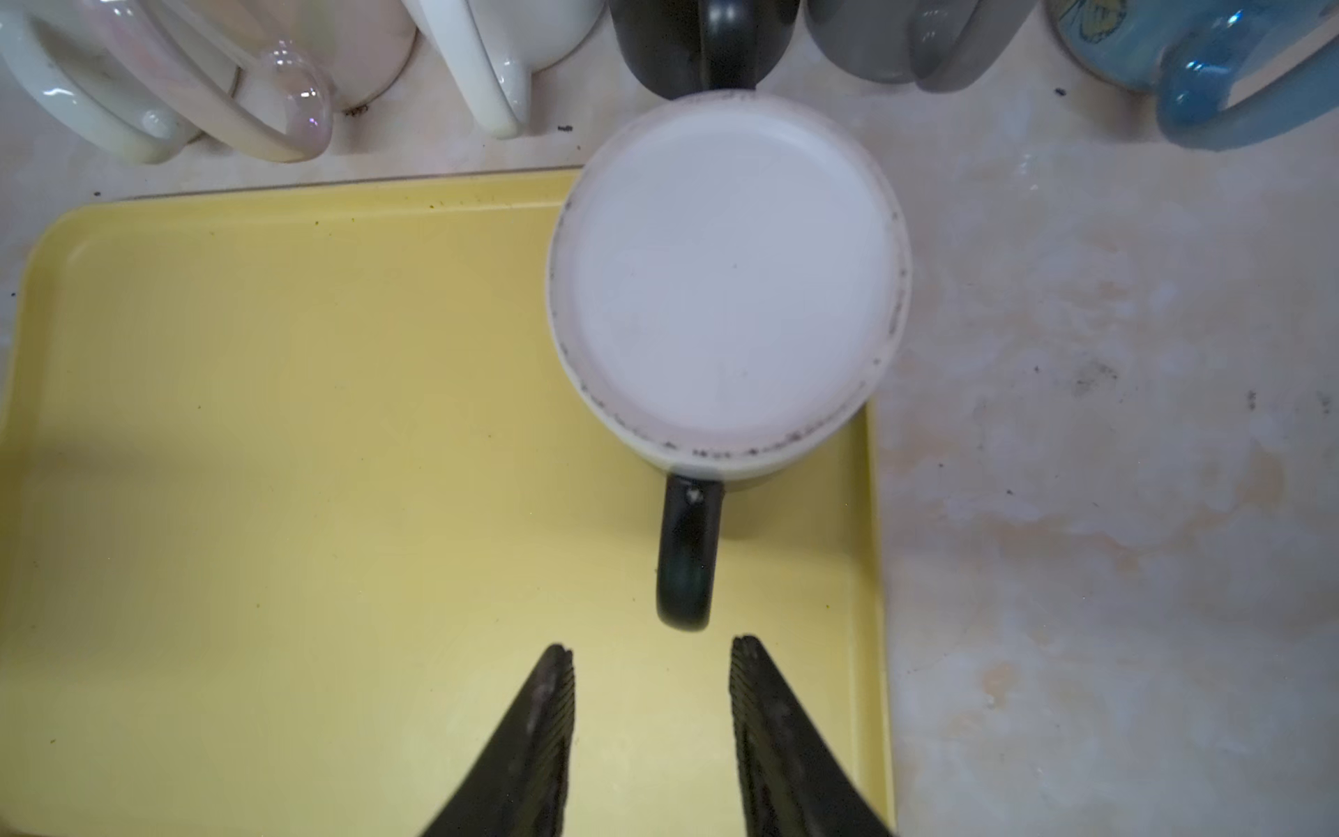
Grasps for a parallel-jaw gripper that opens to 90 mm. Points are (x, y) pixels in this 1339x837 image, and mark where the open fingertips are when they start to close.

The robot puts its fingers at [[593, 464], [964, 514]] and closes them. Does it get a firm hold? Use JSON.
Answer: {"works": false, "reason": "slips"}

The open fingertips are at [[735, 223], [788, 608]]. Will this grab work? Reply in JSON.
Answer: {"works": false, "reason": "finger_hits_object"}

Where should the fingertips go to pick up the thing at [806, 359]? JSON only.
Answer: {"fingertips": [[547, 350], [898, 381]]}

